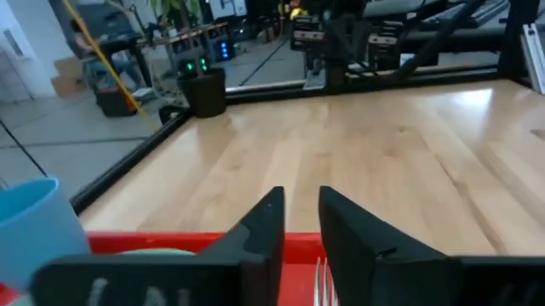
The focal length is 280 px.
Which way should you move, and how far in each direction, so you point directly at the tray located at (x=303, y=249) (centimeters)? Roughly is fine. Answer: 2 cm right; 11 cm down.
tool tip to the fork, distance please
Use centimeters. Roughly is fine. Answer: Roughly 15 cm.
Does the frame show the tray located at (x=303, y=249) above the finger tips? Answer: No.
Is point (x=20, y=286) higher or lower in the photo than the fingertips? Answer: Lower.
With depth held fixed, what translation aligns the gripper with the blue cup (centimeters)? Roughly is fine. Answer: 20 cm left; 8 cm down.
